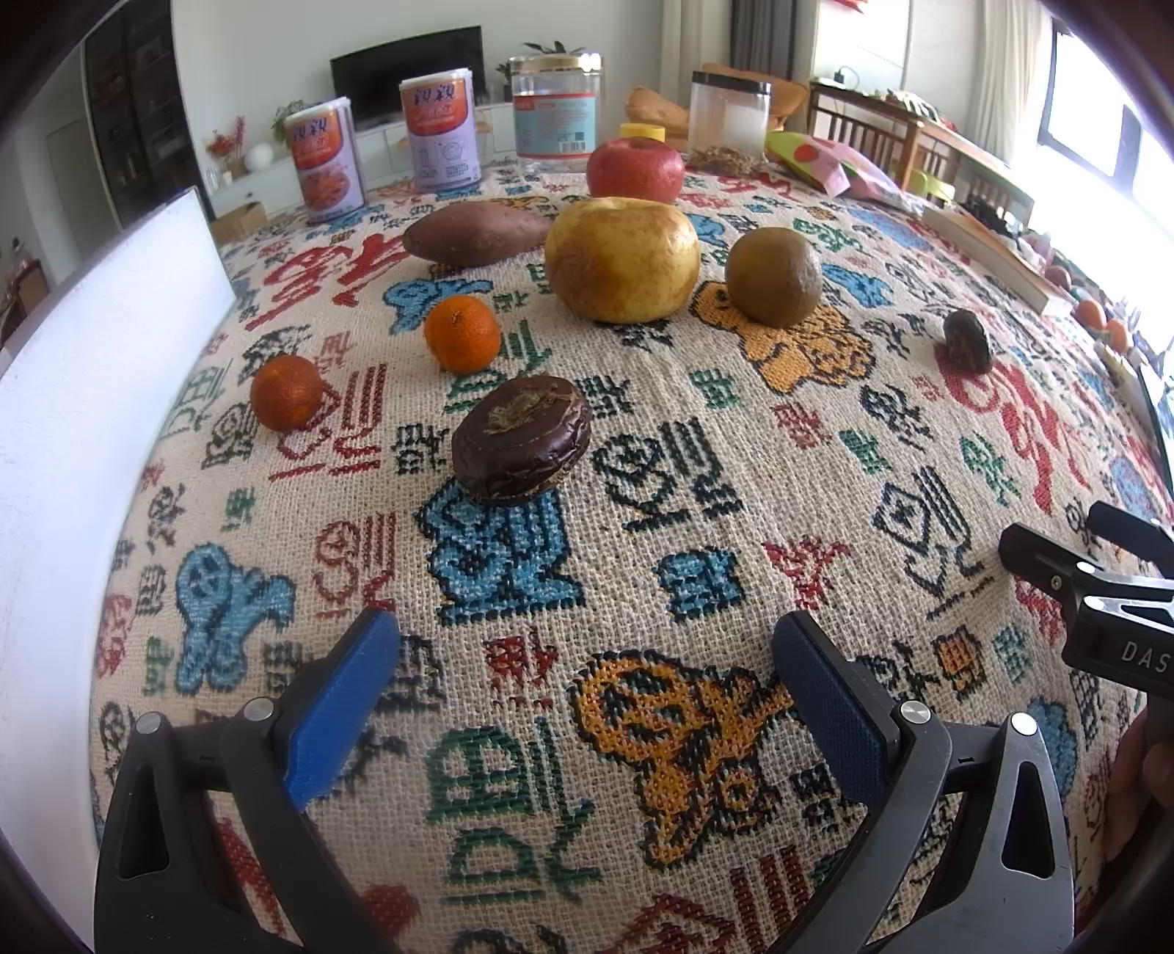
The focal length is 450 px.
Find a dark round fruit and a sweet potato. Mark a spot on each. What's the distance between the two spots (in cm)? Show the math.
Dark round fruit: at (515, 445), depth ≈ 11.6 cm
Sweet potato: at (462, 233), depth ≈ 20.4 cm
Difference across the image ≈ 12.9 cm
Depth difference = 20.4 − 11.6 = 8.8 cm
Distance = √(difference across the image² + depth difference²) = √(12.9² + 8.8²) = 15.6 cm
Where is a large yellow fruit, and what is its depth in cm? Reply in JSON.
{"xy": [621, 260], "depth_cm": 15.4}
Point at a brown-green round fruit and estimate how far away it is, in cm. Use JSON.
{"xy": [772, 266], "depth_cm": 16.7}
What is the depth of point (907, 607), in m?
0.107
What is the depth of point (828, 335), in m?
0.188
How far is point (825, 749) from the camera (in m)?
0.072
